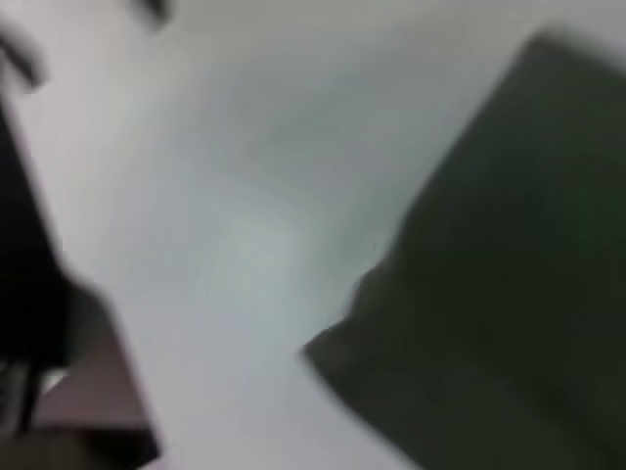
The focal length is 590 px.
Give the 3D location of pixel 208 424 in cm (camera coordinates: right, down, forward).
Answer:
(-6.5, 11.1, 35.3)

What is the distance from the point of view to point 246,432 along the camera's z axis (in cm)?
34.2

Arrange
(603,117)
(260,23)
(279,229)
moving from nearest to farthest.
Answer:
1. (603,117)
2. (279,229)
3. (260,23)

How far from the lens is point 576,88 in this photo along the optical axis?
33.6cm

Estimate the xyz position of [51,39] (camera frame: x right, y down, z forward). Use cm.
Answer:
(-23.6, -17.5, 52.9)

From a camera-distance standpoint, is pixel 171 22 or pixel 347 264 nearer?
pixel 347 264

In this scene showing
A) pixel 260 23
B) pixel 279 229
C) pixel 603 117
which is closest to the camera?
pixel 603 117

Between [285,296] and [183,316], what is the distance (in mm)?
72

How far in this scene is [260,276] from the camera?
0.37m

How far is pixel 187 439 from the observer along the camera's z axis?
0.35m

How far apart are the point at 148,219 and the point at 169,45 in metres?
0.15

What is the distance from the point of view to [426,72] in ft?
1.25

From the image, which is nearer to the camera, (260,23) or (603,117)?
(603,117)

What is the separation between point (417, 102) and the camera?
14.79 inches

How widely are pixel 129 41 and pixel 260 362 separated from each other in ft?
0.99

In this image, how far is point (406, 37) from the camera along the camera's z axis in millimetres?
396

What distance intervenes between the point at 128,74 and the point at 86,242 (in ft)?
0.47

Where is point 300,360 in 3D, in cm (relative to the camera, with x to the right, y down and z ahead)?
(-1.0, 7.1, 34.4)

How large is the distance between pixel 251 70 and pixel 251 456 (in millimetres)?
266

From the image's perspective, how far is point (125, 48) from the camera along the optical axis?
493 mm

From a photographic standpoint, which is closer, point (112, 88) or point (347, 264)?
point (347, 264)

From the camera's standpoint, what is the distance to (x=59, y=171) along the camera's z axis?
0.47 meters

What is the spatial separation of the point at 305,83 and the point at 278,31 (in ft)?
0.18
